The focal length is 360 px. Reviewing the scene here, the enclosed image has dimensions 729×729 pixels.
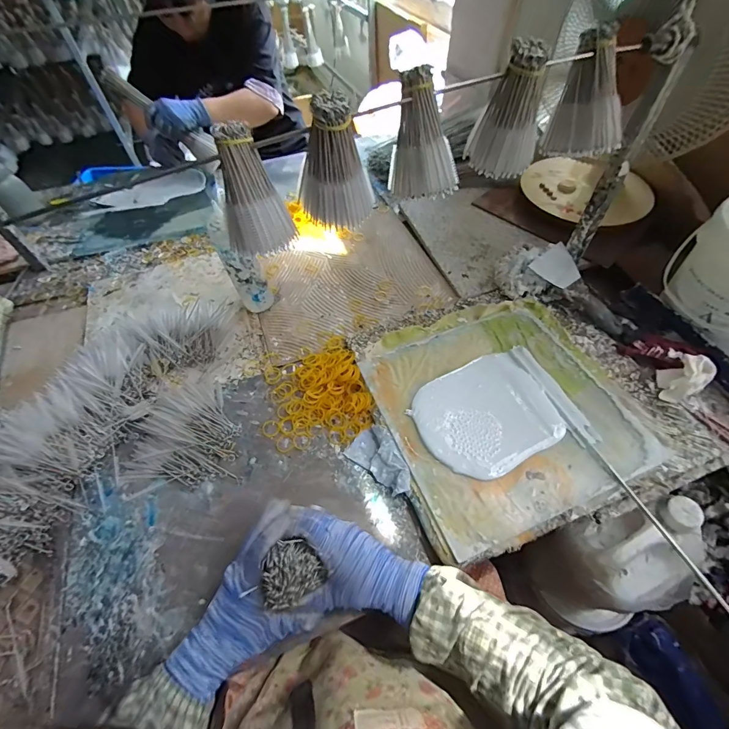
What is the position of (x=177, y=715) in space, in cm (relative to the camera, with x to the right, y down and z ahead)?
(-17.3, 32.4, 33.5)

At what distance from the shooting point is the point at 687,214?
0.815 meters

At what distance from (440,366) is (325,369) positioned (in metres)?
0.207

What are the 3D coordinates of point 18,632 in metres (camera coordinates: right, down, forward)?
(-0.440, 0.339, 0.460)

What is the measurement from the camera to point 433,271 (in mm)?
823

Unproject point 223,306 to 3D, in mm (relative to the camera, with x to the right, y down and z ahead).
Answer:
(-290, -119, 746)

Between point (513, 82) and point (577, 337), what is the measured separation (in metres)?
0.443

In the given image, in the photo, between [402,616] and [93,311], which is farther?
[93,311]

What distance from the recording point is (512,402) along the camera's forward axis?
579mm

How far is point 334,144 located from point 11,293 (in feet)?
3.054

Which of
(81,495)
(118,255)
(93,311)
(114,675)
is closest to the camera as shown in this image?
(114,675)

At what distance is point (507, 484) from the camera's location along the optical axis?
514 millimetres

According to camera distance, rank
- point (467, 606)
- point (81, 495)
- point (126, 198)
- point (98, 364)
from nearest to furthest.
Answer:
point (467, 606)
point (81, 495)
point (98, 364)
point (126, 198)

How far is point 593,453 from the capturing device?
53.2 cm

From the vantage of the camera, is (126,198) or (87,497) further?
(126,198)

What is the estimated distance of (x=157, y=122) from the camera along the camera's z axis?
950 millimetres

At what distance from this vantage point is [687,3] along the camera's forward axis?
44.0 cm

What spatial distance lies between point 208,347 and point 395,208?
61.5cm

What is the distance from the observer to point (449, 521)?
0.486 m

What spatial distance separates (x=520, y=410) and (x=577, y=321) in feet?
0.874

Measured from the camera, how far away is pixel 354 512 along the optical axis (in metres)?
0.524

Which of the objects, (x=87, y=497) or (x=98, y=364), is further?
(x=98, y=364)

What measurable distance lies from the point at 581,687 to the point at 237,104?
4.436ft
